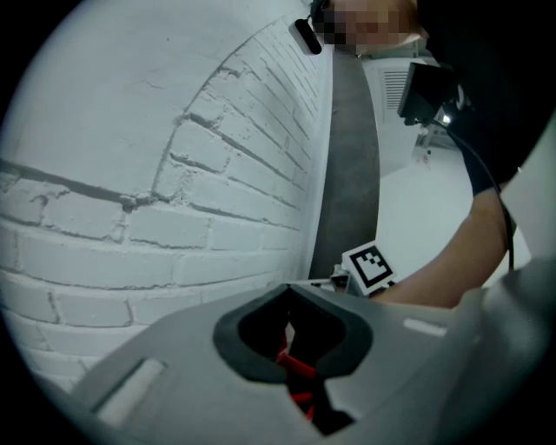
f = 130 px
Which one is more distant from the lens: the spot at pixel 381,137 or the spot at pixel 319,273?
The spot at pixel 381,137.
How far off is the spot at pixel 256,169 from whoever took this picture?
25.9 cm.
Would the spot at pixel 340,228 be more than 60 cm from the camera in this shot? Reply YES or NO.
NO.
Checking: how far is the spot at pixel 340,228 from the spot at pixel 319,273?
18.0 cm.
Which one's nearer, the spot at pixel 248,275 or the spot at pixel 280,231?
The spot at pixel 248,275.
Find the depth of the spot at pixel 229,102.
17.8 cm.
